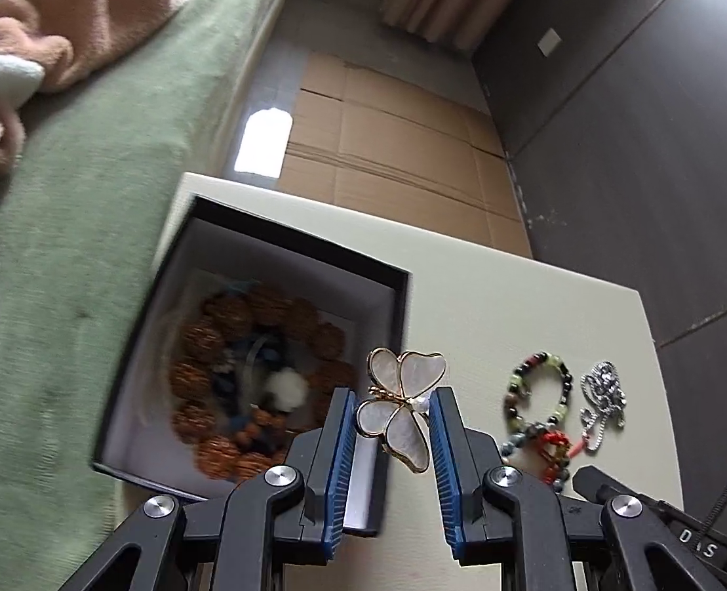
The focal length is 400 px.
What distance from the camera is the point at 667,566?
4.4 centimetres

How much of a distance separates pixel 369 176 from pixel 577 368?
747 mm

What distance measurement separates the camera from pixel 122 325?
0.18m

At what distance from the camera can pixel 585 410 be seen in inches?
10.50

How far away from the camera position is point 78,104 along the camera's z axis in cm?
21.3

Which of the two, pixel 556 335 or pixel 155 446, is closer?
pixel 155 446

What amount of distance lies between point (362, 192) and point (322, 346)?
757mm

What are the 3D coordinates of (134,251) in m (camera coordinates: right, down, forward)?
(-0.127, -0.024, 0.198)

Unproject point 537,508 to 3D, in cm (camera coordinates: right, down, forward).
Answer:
(3.3, 4.2, 6.6)

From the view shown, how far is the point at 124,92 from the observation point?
0.770 ft

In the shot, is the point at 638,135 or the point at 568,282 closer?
the point at 568,282

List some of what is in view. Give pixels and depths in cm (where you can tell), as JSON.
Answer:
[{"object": "green sheet", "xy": [59, 206], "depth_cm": 18.3}, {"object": "chain", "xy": [604, 403]}, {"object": "open black box", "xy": [282, 243], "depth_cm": 17.3}, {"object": "floor", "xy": [387, 147], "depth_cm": 100.4}, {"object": "brown bead bracelet", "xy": [191, 380]}]

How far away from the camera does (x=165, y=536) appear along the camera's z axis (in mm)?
59

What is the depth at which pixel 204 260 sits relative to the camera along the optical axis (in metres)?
0.17

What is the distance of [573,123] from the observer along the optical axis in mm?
918

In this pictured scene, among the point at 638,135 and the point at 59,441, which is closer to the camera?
the point at 59,441

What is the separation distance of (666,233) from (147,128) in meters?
0.85
